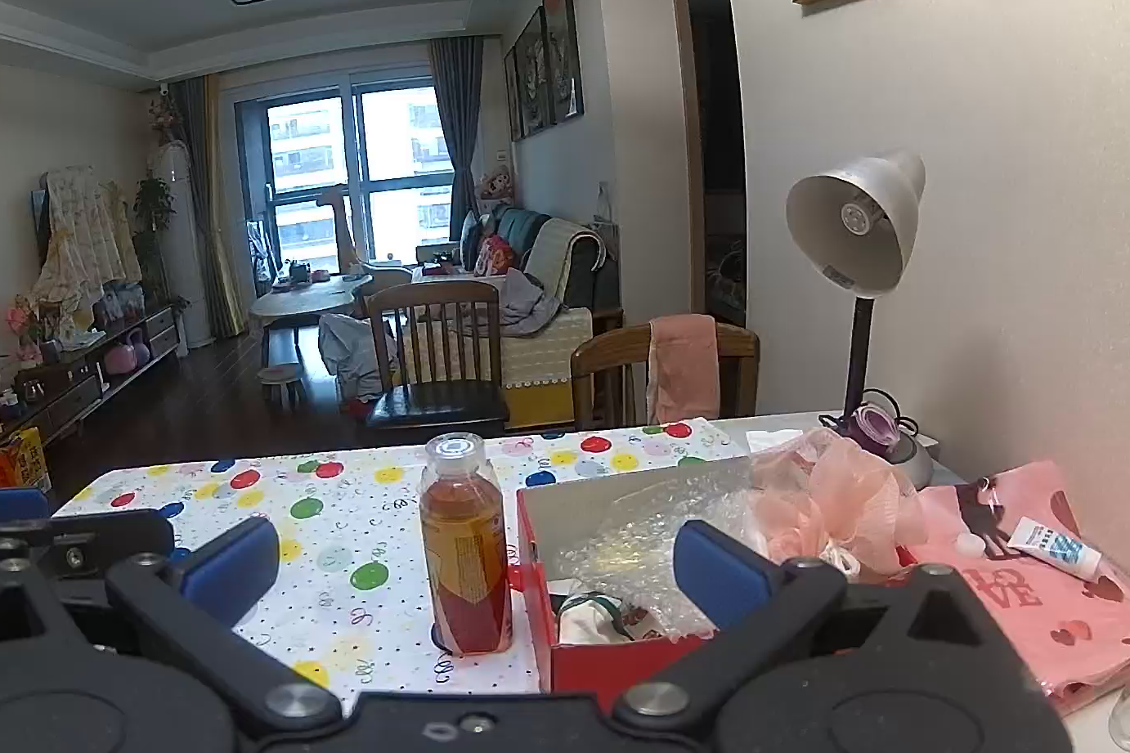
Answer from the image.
Question: Give me the width of the orange-filled bottle, please. No need to be exact.
Answer: about 0.06 m

Question: What is the distance between the camera and the red box? No need to be exact.
Answer: about 0.53 m

Question: The orange-filled bottle and the desk lamp: which of them is farther from the lens?
Answer: the desk lamp

